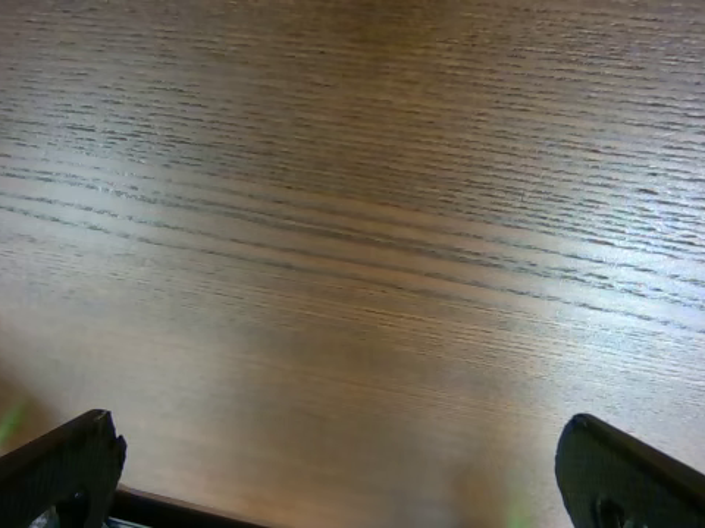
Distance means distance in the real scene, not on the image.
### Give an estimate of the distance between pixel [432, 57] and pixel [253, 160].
Approx. 6.4 centimetres

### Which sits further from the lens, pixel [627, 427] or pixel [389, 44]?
Pixel [627, 427]

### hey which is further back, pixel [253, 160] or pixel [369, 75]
Pixel [253, 160]

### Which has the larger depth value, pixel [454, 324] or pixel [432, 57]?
Pixel [454, 324]

